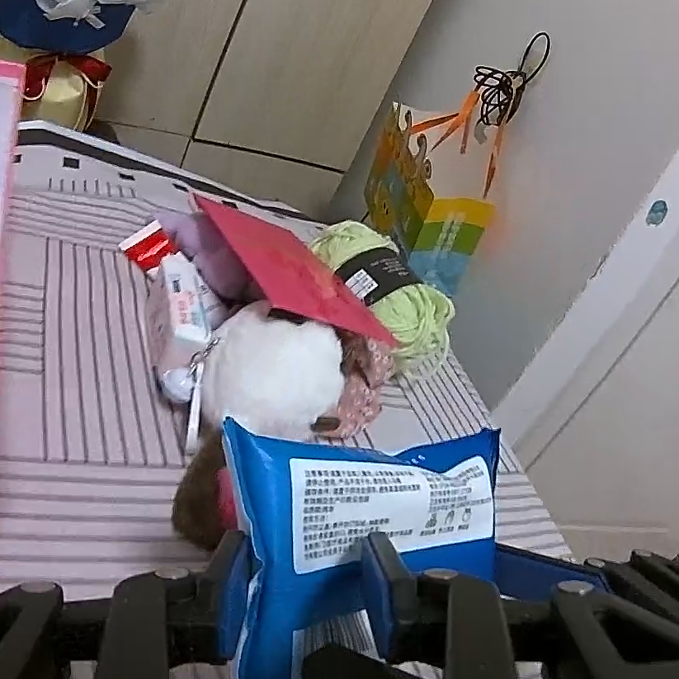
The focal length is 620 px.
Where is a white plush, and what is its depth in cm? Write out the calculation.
Location: (275, 375)
Endpoints: (206, 357), (343, 382)
Apparent span = √((343 − 206)² + (382 − 357)²) = 139 px
True span ≈ 7.2 cm
Distance = focal length × true span / apparent span = 620 × 7.2 / 139 = 32.1 cm
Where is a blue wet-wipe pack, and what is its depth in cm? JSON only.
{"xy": [306, 502], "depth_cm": 14.9}
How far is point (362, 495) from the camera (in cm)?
16.1
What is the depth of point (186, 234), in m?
0.419
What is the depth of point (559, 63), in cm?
75.0
